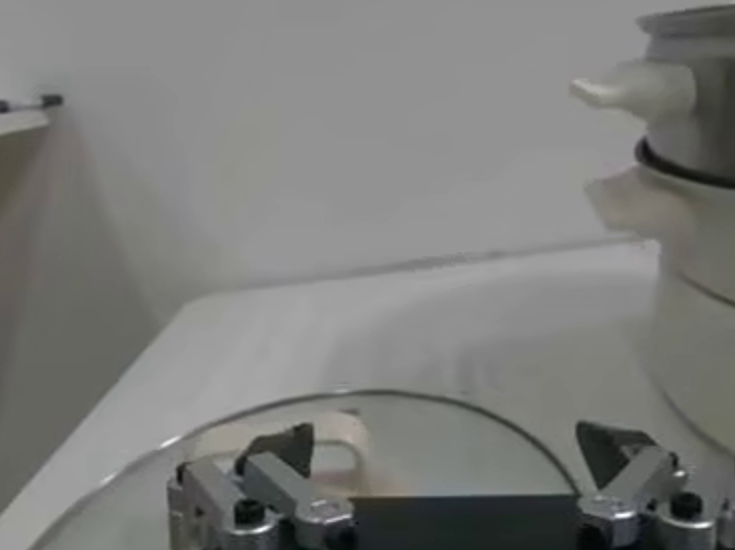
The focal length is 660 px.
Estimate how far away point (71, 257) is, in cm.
68.6
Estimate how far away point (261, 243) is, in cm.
68.0
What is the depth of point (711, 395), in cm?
33.0
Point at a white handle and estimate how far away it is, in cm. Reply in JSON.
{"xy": [649, 89], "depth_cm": 29.8}
